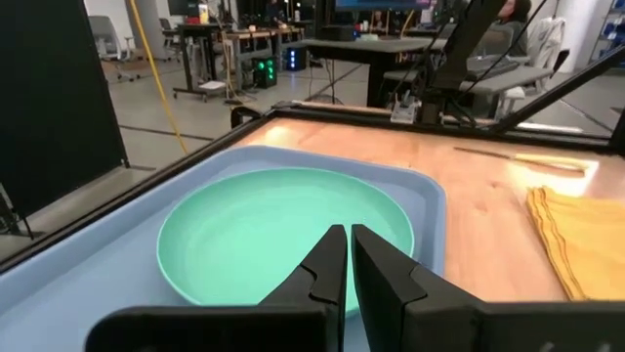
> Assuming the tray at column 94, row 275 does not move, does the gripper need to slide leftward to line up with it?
Yes
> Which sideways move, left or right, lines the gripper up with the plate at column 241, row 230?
left
